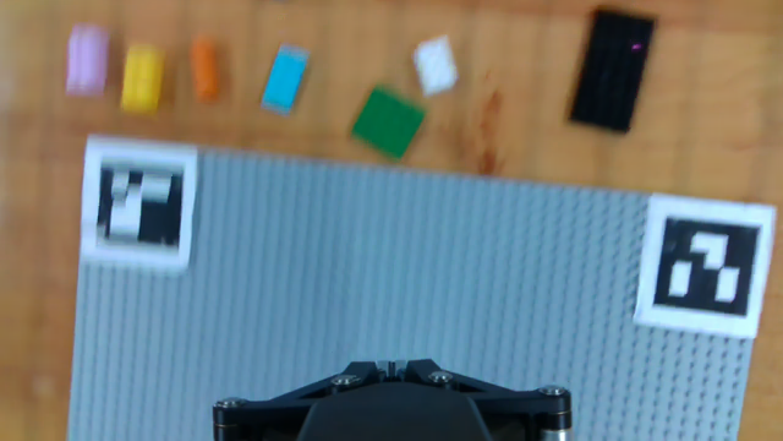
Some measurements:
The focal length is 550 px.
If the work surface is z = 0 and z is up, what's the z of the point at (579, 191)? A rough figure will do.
0 cm.
